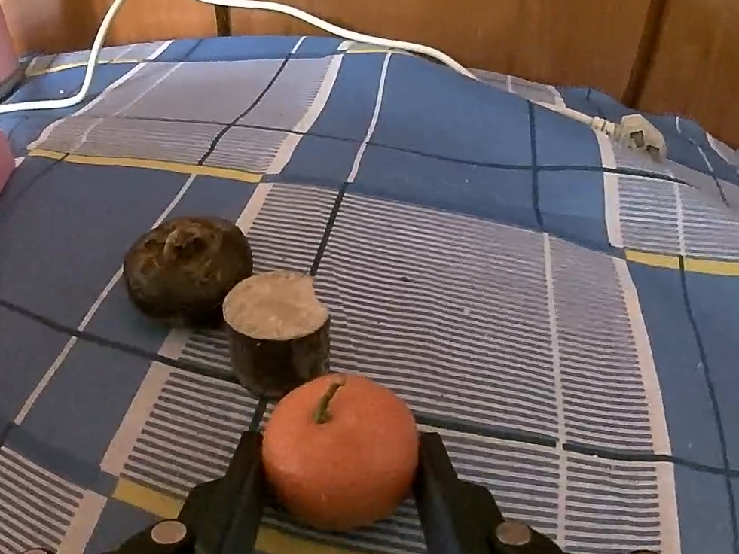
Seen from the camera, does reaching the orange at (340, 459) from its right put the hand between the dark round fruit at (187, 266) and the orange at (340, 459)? no
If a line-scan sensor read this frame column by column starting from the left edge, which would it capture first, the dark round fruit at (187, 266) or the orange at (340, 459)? the dark round fruit
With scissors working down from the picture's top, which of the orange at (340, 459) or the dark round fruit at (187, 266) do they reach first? the dark round fruit
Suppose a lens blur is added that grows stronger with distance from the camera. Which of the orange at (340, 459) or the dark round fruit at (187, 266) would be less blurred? the orange
